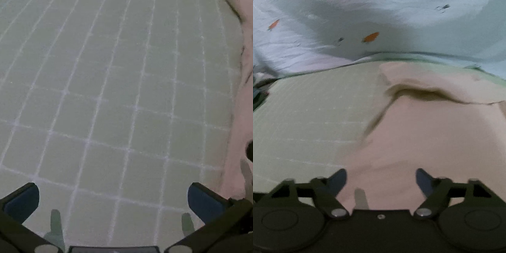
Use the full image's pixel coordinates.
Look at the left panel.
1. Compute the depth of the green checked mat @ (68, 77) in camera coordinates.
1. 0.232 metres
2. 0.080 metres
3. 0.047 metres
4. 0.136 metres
1.
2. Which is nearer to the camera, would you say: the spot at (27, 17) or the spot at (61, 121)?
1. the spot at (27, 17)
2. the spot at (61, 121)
2.
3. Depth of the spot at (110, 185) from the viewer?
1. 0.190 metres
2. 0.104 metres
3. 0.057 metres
1.
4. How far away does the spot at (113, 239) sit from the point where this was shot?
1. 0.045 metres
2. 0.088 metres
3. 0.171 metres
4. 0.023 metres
3.
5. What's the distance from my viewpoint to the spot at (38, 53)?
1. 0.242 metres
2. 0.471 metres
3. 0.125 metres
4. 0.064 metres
1.
